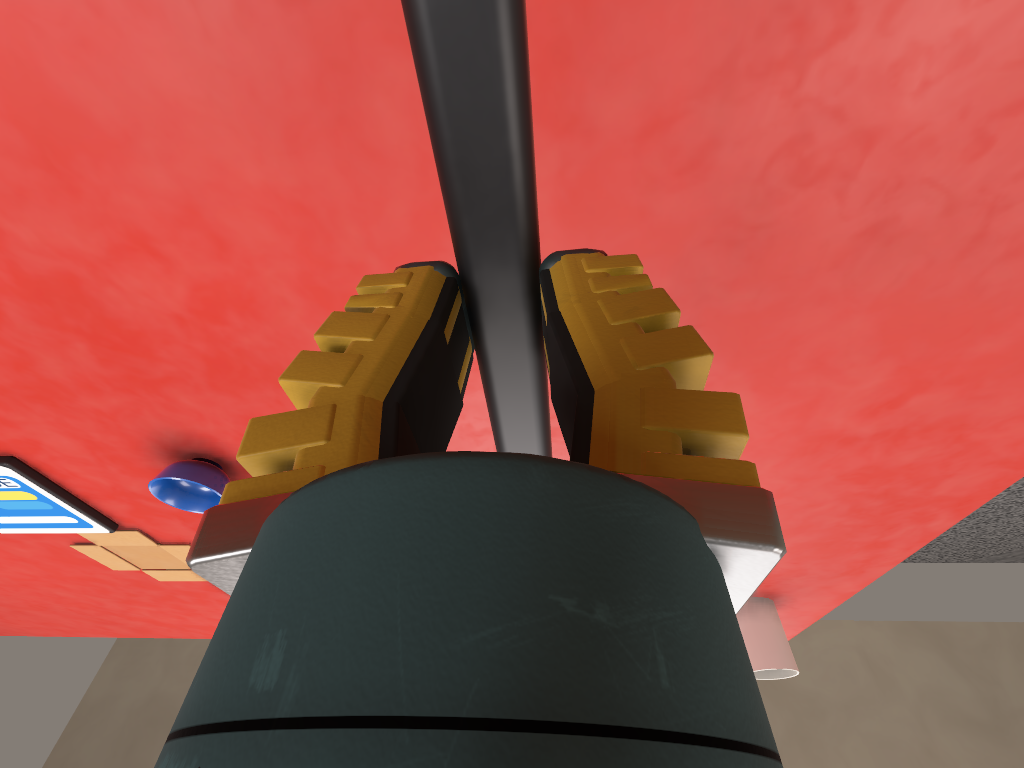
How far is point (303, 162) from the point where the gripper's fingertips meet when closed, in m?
0.233

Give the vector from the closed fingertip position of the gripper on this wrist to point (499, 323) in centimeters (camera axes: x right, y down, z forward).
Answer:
(-0.1, -0.2, 0.4)

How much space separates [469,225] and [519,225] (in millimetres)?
12

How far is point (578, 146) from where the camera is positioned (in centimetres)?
26.0

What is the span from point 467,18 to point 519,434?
115 mm

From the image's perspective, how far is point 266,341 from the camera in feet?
1.239

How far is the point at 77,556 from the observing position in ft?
2.418

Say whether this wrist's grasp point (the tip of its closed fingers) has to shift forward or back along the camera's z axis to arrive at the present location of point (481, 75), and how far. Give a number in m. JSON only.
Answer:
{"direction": "back", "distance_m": 0.037}

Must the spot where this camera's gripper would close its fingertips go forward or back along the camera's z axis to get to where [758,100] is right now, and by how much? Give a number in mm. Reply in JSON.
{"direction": "forward", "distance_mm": 123}

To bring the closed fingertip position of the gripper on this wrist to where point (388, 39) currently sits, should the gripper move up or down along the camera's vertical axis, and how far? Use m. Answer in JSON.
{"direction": "up", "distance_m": 0.163}

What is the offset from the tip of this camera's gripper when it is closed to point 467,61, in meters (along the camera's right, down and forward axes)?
(-0.006, -0.044, -0.039)

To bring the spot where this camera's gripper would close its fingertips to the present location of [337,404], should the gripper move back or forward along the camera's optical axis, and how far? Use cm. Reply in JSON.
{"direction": "back", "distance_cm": 3.8}

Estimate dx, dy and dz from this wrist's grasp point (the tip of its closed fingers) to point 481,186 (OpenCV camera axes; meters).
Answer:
(-0.004, -0.028, -0.023)

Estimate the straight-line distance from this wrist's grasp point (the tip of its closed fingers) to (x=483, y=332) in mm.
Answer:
9

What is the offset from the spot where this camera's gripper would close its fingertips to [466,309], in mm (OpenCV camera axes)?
(-10, -6, 5)

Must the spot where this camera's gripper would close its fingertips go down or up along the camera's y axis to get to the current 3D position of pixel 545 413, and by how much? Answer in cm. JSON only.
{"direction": "down", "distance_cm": 2.5}

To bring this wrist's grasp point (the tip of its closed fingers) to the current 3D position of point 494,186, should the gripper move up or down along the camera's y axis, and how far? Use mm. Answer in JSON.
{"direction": "up", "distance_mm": 28}

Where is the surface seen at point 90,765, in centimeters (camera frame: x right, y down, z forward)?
(-278.4, 251.9, 289.5)

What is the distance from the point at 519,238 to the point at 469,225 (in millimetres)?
12

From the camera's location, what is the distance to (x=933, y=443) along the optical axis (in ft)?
1.492
